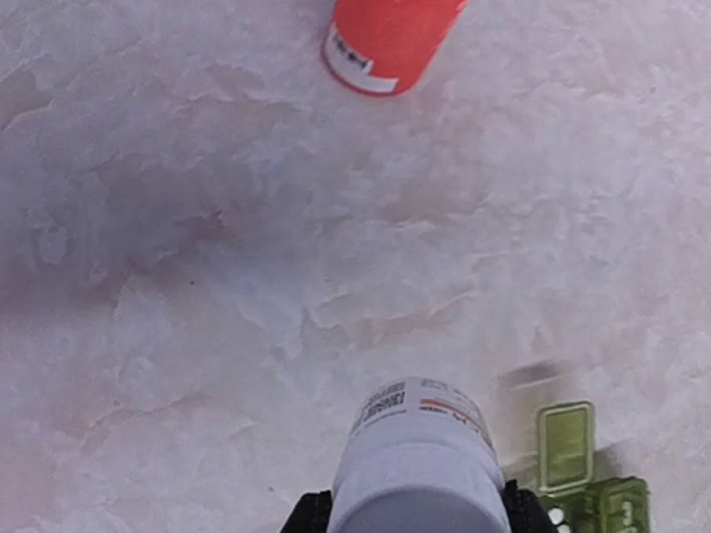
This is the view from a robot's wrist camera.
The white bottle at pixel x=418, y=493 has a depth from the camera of 7.5 centimeters.
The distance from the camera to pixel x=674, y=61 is 31.2 centimeters.
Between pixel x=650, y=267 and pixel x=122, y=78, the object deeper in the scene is pixel x=650, y=267.
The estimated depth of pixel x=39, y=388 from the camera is 20.6 centimeters.
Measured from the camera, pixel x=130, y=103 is 23.6 centimeters away.
